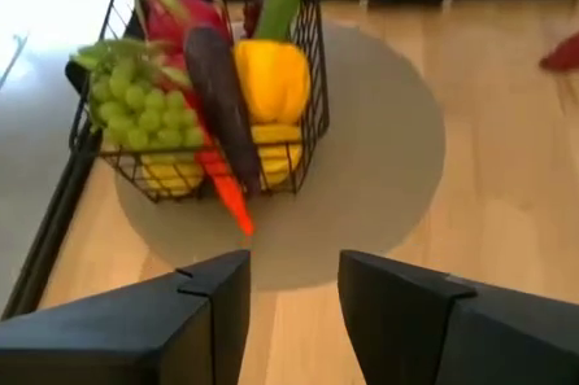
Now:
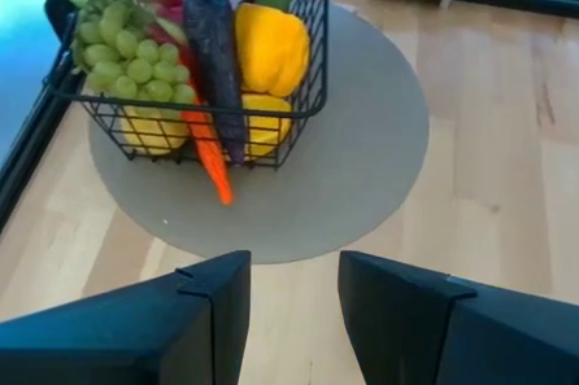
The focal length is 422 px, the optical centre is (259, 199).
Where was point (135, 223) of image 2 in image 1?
[166, 263]
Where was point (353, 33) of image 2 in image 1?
[357, 48]
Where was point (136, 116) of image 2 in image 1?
[153, 162]
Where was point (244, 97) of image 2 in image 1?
[253, 130]
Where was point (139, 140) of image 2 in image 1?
[160, 184]
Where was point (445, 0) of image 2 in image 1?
[447, 0]
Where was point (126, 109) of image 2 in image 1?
[142, 158]
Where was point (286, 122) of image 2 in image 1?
[296, 148]
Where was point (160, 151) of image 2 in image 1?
[181, 191]
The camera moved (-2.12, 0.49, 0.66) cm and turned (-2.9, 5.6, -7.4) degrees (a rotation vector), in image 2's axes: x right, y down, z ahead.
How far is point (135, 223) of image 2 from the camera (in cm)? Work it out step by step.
Match in image 1: (166, 263)
Lens distortion: small
With the camera's turn undone = (166, 263) rotated by (2.9, -5.6, 7.4) degrees = (116, 227)
Shift in x = 116 - 135 = -19 px
Pixels from centre = 116 - 259 = -143 px
Depth = (focal length * move right - pixels from centre * move ahead) / shift = (422 * (-2.12) - (-143) * 0.66) / (-19) = (-894.64 - (-94.38)) / (-19) = -800.26 / (-19) = 42.1 cm
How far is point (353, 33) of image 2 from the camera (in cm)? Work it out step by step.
Match in image 1: (357, 48)
Lens distortion: small
With the camera's turn undone = (357, 48) rotated by (2.9, -5.6, 7.4) degrees = (336, 38)
Shift in x = 336 - 353 = -17 px
Pixels from centre = 336 - 259 = 77 px
Depth = (focal length * move right - pixels from centre * move ahead) / shift = (422 * (-2.12) - 77 * 0.66) / (-17) = (-894.64 - 50.82) / (-17) = -945.46 / (-17) = 55.6 cm
